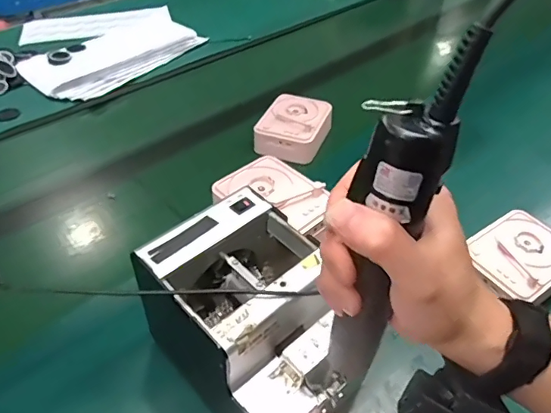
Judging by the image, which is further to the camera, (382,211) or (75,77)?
(75,77)

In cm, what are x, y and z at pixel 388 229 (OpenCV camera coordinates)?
(5.4, 1.1, 22.3)

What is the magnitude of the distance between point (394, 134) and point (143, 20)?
1.025 metres

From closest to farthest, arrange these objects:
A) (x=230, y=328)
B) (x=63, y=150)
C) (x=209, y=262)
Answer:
(x=230, y=328), (x=209, y=262), (x=63, y=150)

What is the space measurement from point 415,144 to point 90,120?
0.767 metres

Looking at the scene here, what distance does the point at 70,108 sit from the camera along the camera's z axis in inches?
32.53

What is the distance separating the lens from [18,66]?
0.905 metres

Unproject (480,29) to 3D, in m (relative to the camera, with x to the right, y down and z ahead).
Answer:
(0.081, -0.070, 0.185)

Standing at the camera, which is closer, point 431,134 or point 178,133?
point 431,134

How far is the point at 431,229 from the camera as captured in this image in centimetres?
25.0

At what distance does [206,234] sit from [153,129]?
578mm

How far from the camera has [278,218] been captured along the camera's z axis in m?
0.432

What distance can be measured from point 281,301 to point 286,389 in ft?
0.251

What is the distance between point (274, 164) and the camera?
0.574 metres

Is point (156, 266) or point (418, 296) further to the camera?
point (156, 266)

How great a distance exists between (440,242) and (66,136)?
0.751m

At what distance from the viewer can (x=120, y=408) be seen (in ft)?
1.477

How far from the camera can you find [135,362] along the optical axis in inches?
18.56

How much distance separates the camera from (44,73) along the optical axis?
2.935 ft

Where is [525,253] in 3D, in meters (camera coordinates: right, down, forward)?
(0.287, 0.053, 0.537)

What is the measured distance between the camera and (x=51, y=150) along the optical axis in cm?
81.8

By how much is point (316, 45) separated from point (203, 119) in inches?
26.21

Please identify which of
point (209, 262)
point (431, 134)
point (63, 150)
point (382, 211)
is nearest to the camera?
point (431, 134)
